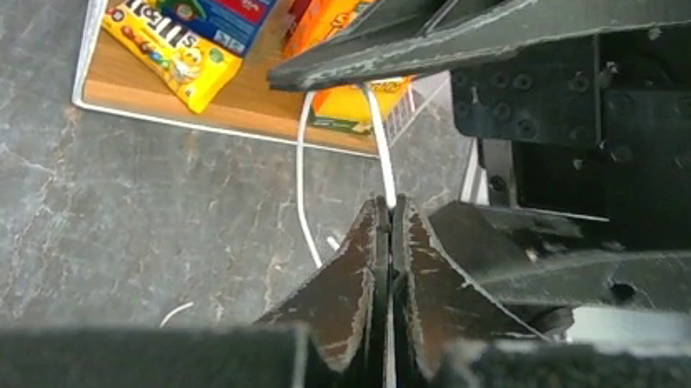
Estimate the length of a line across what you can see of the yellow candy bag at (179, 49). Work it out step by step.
Actual size ~ 11.5 cm
Opposite edges: (126, 0), (221, 89)
Apparent size = sqrt((221 - 126)**2 + (89 - 0)**2) = 130 px
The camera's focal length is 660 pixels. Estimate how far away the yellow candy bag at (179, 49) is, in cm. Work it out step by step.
Depth = focal length * actual size / apparent size = 660 * 11.5 / 130 = 58.4 cm
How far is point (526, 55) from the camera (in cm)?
19.6
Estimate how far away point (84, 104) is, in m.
0.554
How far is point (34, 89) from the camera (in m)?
0.544
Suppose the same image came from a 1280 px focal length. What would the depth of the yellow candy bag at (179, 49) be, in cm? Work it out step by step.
Depth = focal length * actual size / apparent size = 1280 * 11.5 / 130 = 113.2 cm
